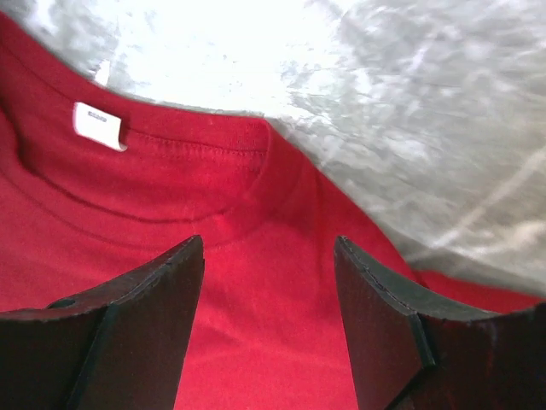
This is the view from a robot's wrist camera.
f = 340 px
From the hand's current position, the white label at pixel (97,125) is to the left.
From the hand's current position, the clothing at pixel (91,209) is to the left.
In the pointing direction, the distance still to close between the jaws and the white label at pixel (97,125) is 5.9 cm.
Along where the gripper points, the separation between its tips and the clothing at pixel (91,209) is 4.3 cm.
